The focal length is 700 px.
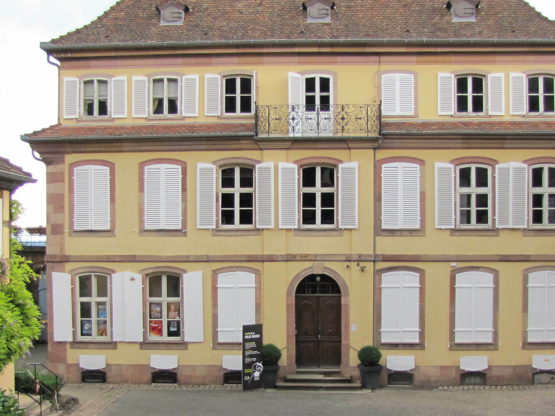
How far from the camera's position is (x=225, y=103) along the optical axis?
21.2m

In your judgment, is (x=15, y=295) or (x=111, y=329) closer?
(x=15, y=295)

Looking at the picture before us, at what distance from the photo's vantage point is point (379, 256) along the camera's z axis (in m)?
20.2

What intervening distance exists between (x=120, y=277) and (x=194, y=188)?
3.37 metres

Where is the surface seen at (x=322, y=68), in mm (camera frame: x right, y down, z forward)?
(1300, -4020, 20844)

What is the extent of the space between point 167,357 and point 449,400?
7.98 m

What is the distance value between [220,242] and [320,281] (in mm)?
3198

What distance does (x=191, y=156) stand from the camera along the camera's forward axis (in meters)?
20.6

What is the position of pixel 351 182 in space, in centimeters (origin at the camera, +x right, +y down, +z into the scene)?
(212, -71, 2040)

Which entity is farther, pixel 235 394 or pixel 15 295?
pixel 235 394

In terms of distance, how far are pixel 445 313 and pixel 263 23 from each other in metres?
10.1

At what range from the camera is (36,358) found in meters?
24.5

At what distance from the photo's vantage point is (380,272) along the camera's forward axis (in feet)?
66.4

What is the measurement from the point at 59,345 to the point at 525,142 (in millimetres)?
14742

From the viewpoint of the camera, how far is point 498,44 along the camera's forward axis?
20672 mm

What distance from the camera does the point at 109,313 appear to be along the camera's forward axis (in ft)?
67.4

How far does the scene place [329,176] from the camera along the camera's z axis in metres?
20.8

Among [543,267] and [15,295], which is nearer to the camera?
[15,295]

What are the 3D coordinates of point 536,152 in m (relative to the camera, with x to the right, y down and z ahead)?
(7.45, -1.58, 20.46)

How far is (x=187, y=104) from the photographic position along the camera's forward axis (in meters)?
21.1

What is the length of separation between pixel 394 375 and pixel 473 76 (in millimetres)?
9032
